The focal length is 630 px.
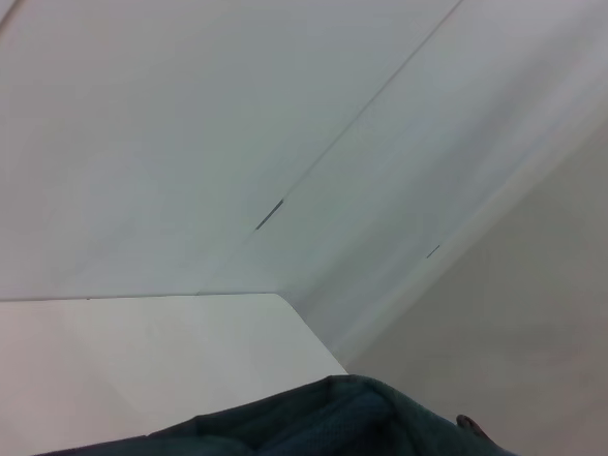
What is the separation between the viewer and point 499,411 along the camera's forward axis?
167.7 cm

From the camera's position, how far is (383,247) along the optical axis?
43.34 inches

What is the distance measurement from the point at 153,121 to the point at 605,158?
58.22 inches

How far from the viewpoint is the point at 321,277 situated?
3.248 ft

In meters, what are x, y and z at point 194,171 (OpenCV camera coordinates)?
(-0.090, -0.047, 0.521)

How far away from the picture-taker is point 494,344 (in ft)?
5.55

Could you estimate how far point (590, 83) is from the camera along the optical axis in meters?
1.20

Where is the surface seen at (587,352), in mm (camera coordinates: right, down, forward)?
(722, 317, 1617)

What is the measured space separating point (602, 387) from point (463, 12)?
4.249 feet

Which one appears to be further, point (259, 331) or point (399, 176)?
point (399, 176)

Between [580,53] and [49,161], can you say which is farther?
[580,53]

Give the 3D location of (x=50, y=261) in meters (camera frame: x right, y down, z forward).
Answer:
(-0.194, 0.025, 0.484)

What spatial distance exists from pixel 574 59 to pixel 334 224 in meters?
0.49

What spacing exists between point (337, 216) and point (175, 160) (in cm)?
36.8

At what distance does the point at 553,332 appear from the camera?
5.398ft

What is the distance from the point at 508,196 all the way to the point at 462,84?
2.696 ft

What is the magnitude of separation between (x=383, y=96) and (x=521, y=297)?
3.885ft

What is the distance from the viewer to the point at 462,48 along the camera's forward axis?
688 mm

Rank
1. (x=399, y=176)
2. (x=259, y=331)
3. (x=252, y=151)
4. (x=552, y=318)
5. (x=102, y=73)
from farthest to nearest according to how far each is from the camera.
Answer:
(x=552, y=318), (x=399, y=176), (x=259, y=331), (x=252, y=151), (x=102, y=73)

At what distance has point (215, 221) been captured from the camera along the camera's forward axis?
61.3cm

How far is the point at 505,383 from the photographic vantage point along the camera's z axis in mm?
1677

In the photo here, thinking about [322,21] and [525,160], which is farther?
[525,160]

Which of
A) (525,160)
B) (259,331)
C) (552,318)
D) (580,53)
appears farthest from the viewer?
(552,318)
